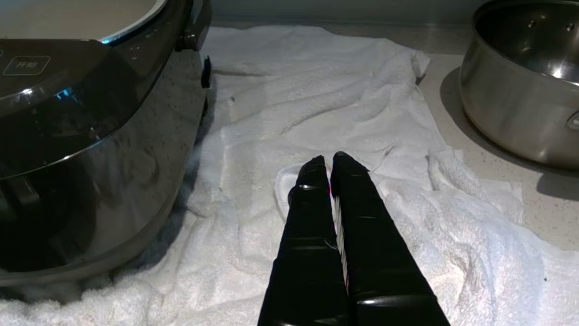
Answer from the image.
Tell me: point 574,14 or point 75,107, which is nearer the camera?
Point 75,107.
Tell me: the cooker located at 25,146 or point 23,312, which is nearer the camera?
The cooker located at 25,146.
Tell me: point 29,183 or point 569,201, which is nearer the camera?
Point 29,183.
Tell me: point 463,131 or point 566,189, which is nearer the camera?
Point 566,189.
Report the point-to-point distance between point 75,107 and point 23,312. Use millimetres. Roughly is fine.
181 mm.
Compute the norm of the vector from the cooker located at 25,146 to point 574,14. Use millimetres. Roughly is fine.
606 mm.
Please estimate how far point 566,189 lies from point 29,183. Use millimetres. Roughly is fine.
475 mm.
